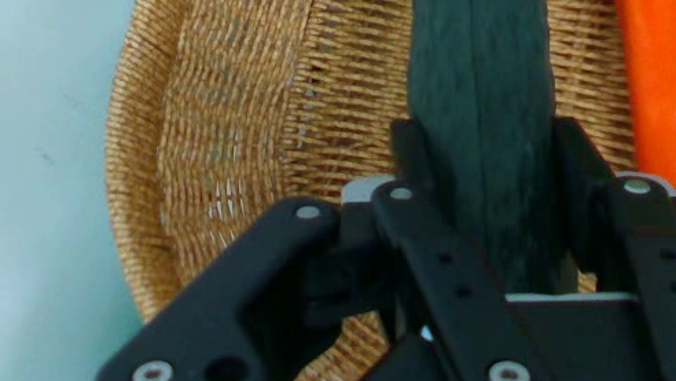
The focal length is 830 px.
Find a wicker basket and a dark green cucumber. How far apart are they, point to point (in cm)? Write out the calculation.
Wicker basket: at (261, 74), depth ~ 37.2 cm
Dark green cucumber: at (481, 79), depth ~ 17.8 cm
Gap across the image ~ 6.9 cm
Depth gap = 37.2 - 17.8 = 19.4 cm
Distance = sqrt(gap across the image**2 + depth gap**2) = sqrt(6.9**2 + 19.4**2) = 20.6 cm
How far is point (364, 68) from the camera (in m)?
0.37
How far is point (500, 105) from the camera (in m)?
0.18
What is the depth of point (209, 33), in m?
0.36
